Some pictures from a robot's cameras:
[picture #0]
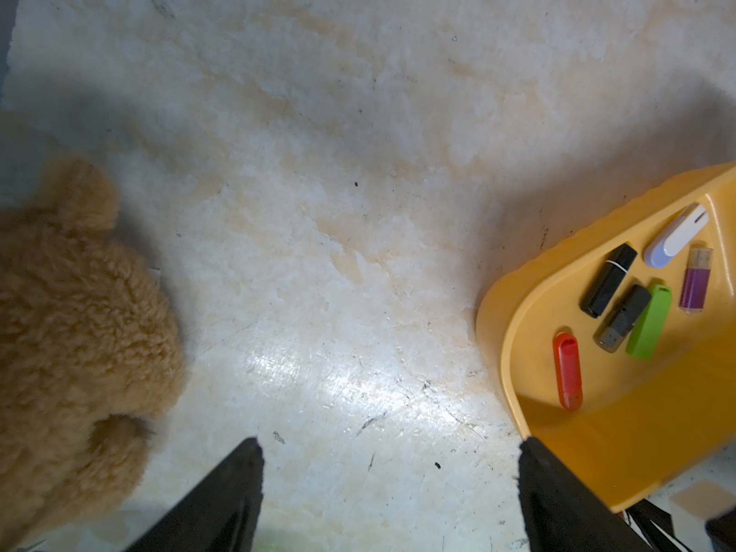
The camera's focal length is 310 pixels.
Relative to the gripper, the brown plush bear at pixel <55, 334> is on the left.
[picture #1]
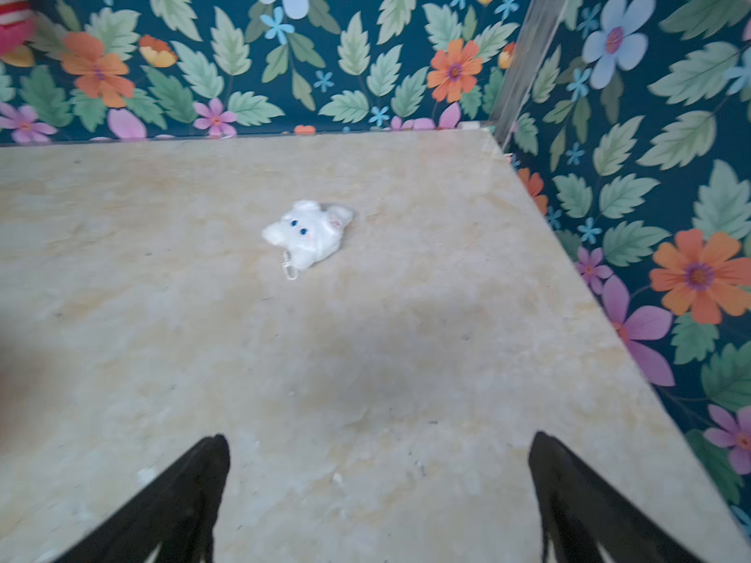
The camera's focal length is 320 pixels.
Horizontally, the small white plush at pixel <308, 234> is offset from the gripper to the left.
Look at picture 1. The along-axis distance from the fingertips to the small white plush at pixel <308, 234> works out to 257 millimeters.
